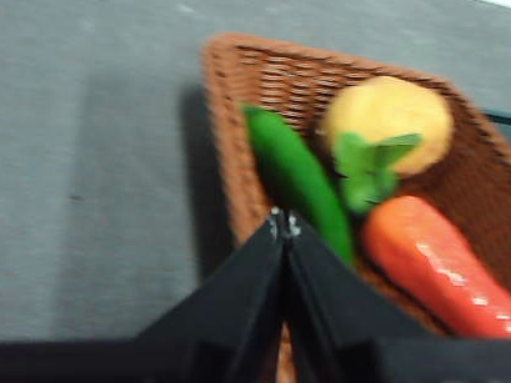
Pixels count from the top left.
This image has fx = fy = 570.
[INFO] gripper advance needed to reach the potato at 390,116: 205 millimeters.
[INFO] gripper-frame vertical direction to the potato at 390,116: Down.
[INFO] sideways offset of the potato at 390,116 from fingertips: Right: 61 millimeters.
